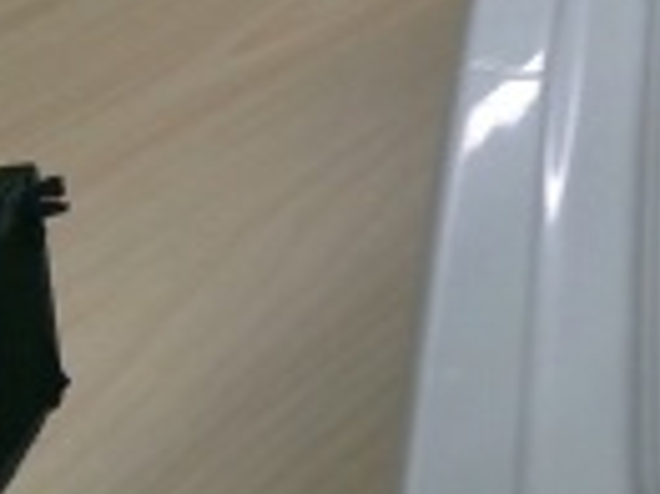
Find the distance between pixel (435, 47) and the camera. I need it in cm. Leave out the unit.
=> 37.0
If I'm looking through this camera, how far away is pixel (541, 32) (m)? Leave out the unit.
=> 0.205
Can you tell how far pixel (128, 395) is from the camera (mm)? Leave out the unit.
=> 311
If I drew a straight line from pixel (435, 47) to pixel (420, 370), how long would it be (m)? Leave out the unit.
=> 0.214
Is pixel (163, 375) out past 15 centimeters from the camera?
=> yep
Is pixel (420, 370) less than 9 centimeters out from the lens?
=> nope
